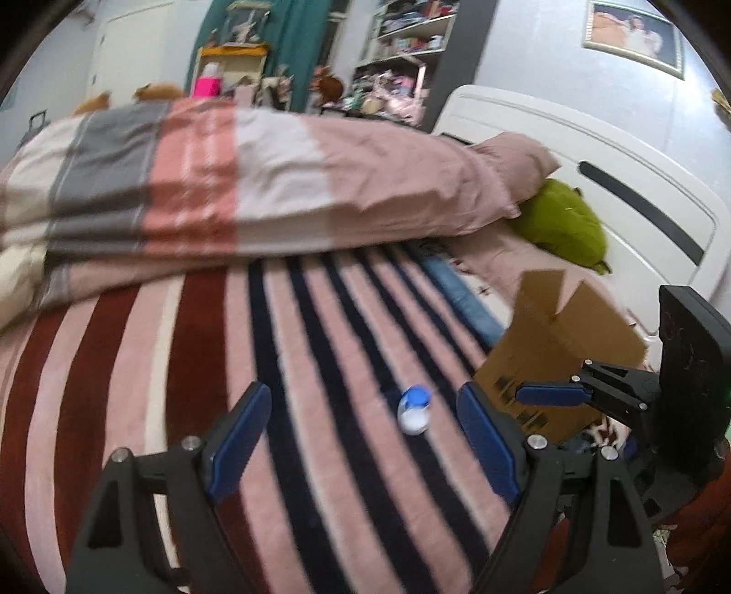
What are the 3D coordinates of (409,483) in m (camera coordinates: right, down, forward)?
(0.044, 0.171, 0.236)

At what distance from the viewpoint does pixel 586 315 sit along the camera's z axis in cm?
31.4

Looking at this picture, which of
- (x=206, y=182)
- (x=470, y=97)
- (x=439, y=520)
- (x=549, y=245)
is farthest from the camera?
(x=470, y=97)

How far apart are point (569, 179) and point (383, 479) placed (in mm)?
1019

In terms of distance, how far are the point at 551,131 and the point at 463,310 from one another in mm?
871

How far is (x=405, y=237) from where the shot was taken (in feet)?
1.795

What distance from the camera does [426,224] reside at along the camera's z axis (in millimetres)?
548

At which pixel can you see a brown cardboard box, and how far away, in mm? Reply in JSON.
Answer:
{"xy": [557, 347], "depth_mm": 223}

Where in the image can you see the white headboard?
(616, 173)

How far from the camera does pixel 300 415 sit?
0.881ft

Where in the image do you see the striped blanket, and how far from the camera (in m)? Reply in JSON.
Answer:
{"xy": [319, 365], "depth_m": 0.325}

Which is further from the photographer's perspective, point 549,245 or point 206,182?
point 549,245

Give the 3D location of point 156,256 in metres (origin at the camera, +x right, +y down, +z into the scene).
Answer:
(-0.315, -0.081, 0.335)

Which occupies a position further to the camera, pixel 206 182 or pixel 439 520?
pixel 206 182

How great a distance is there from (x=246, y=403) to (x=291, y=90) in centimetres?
276.1

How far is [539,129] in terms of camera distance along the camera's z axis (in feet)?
2.480

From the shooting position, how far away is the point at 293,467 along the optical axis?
22.3cm

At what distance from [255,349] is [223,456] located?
266 millimetres

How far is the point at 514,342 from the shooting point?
296 millimetres

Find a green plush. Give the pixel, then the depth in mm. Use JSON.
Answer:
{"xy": [567, 224], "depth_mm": 580}

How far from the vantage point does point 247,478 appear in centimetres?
20.0

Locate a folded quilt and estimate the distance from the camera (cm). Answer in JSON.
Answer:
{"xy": [273, 182], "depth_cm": 41.3}
